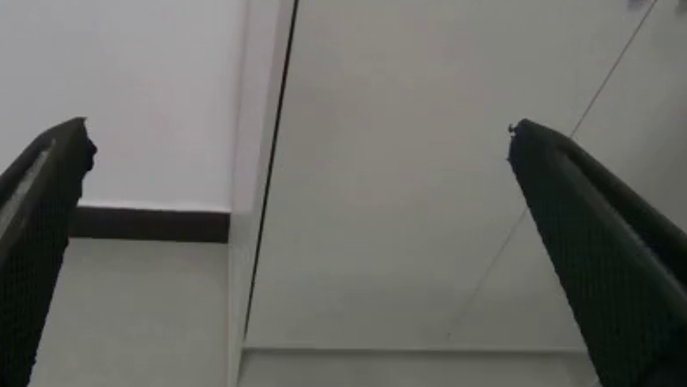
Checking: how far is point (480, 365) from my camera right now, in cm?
around 100 centimetres
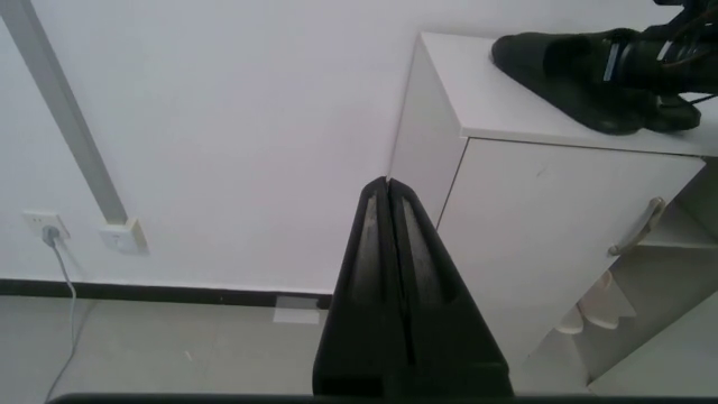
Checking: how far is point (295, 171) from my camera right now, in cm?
around 77 centimetres
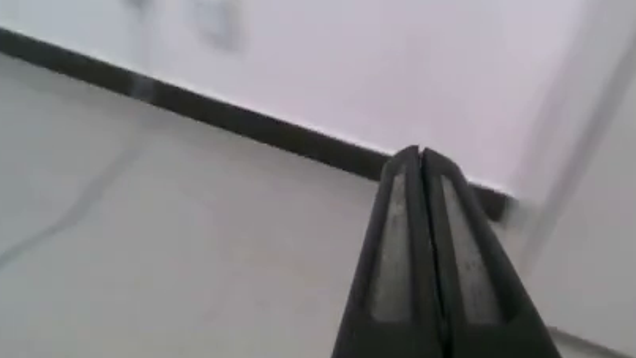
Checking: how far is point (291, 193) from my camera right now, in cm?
around 102 centimetres
